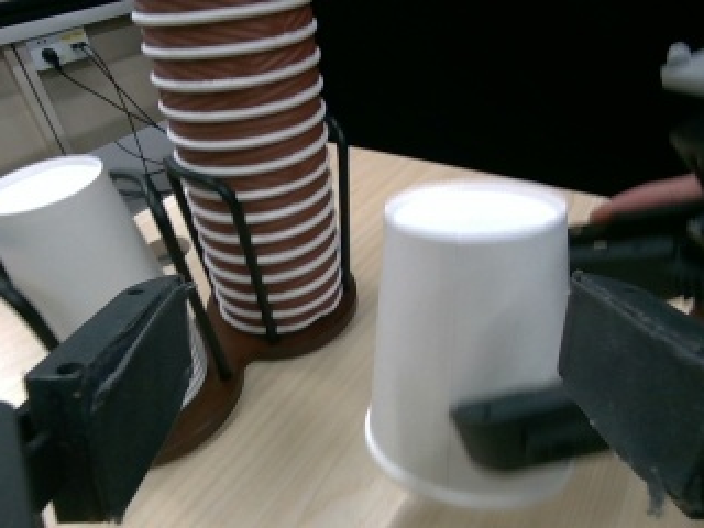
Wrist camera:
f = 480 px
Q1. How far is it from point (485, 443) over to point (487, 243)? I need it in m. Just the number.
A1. 0.056

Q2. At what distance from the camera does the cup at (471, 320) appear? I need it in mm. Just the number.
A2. 139

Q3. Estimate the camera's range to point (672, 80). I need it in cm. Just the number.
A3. 15.2

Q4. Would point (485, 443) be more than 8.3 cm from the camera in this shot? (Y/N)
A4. Y

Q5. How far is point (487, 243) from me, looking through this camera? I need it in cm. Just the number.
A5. 13.2

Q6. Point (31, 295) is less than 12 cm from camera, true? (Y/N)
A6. N

